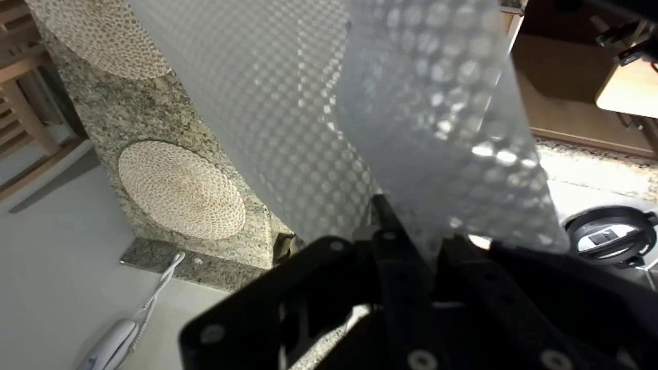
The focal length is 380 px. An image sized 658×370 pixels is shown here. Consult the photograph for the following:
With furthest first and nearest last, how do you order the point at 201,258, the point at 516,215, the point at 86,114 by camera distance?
1. the point at 201,258
2. the point at 86,114
3. the point at 516,215

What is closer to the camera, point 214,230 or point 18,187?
point 214,230

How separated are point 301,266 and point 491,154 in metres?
0.067

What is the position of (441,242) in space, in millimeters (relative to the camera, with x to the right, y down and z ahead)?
(38, 20, 130)

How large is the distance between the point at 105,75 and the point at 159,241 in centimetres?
63.5

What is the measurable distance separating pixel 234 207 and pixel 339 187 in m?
0.951

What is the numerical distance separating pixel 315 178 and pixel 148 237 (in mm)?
1302

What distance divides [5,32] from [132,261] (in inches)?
29.36

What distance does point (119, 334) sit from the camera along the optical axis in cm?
106.5

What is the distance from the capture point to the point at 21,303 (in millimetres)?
1139

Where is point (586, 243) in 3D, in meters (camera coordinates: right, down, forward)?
(0.785, 0.178, 1.162)

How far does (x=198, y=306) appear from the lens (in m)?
1.173

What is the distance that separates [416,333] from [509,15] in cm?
73.4

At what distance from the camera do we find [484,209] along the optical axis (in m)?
0.122

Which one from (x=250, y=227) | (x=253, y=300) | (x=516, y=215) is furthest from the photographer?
(x=250, y=227)

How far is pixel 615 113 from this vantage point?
3.241 ft

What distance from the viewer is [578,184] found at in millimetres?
938

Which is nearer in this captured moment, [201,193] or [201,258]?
[201,193]

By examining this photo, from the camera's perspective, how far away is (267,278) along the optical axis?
106mm

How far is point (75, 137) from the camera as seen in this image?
1.606m

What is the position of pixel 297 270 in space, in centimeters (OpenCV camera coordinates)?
(-1.0, 2.4, 10.9)

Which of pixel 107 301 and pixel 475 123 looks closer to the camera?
pixel 475 123

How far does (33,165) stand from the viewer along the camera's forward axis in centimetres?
149.1
